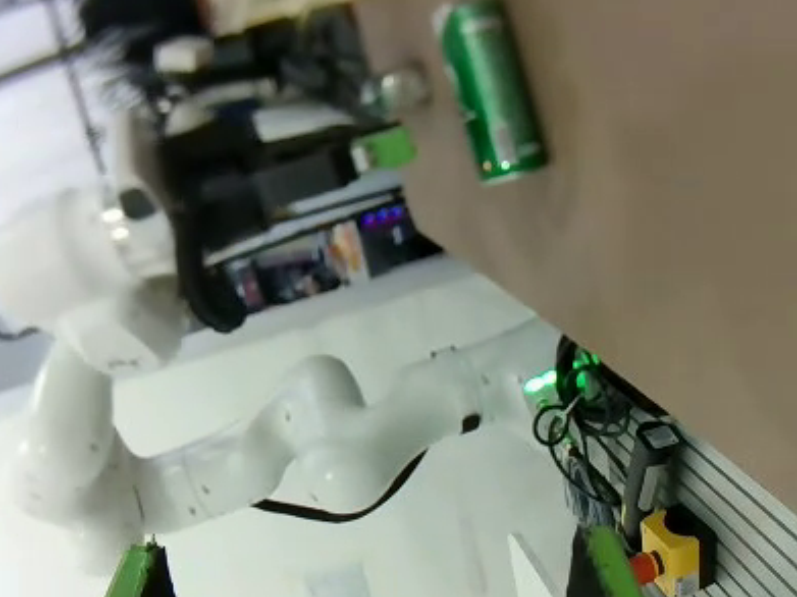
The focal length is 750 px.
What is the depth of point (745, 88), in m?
0.277
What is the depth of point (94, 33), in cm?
156.2
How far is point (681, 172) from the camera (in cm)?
35.2
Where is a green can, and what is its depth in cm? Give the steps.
Location: (482, 62)
Edge pixels: (464, 0), (516, 177)
Size in pixels = √((516 − 464)² + (177 − 0)²) = 184 px
True size ≈ 13.3 cm
Depth = focal length × true size / size in pixels = 750 × 13.3 / 184 = 54.2 cm
